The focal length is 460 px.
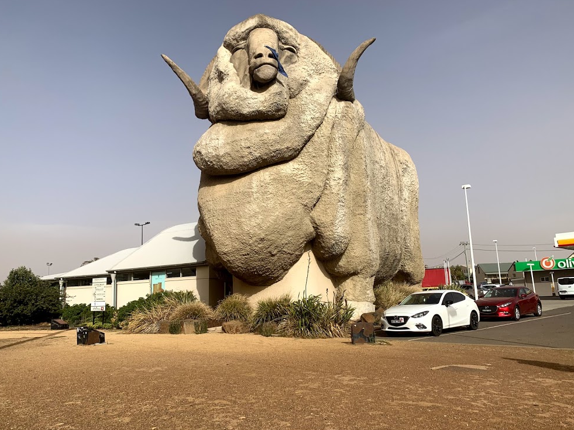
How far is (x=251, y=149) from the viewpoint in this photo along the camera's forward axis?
44.7 ft

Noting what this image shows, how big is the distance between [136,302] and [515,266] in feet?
121

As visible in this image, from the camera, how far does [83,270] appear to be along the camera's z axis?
26.6 meters

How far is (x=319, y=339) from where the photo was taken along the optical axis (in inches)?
478

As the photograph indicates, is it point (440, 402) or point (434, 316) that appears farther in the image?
point (434, 316)

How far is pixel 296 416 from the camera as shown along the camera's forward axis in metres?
4.56

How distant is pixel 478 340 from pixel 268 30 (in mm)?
11095

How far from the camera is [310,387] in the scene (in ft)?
19.2

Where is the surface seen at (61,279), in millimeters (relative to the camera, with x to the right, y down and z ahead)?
(-12943, 3708, 26439)

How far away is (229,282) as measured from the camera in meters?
20.1

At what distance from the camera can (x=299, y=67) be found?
14.8m

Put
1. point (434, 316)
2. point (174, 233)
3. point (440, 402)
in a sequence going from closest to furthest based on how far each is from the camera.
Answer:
point (440, 402) < point (434, 316) < point (174, 233)

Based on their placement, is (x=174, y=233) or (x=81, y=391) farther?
(x=174, y=233)

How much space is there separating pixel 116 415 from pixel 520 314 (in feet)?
51.3

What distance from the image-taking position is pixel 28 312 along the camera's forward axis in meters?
21.7

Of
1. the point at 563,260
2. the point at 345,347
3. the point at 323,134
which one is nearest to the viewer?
the point at 345,347

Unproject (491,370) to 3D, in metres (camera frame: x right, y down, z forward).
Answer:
(3.02, 2.31, 6.87)

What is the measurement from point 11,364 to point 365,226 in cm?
1061

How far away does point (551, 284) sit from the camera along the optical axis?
41561 millimetres

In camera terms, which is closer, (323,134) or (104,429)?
(104,429)

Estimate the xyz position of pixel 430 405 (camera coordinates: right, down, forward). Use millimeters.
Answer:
(1509, 2004, 4888)

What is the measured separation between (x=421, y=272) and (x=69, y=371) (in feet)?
56.2

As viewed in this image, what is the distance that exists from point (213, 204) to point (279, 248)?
8.13ft
